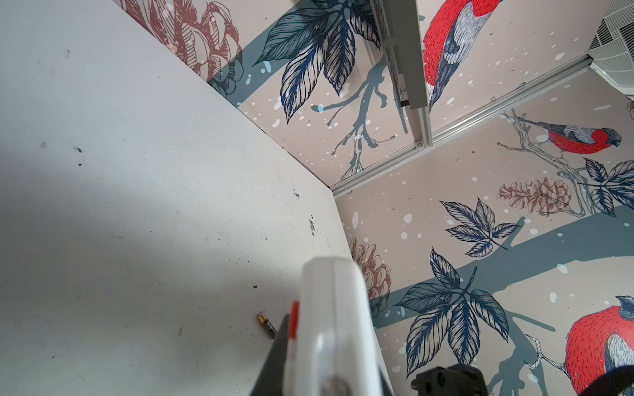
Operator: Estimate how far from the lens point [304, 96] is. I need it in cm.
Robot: Its depth is about 63.0 cm.
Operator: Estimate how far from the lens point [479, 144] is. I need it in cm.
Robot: Its depth is about 84.2 cm.
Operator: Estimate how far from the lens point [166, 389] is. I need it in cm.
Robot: Its depth is about 22.3 cm.
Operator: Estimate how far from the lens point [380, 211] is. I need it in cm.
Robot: Its depth is about 94.6 cm.
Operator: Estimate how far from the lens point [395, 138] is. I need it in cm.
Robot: Its depth is about 88.3 cm.
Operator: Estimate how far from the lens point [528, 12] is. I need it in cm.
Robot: Its depth is about 59.1 cm.
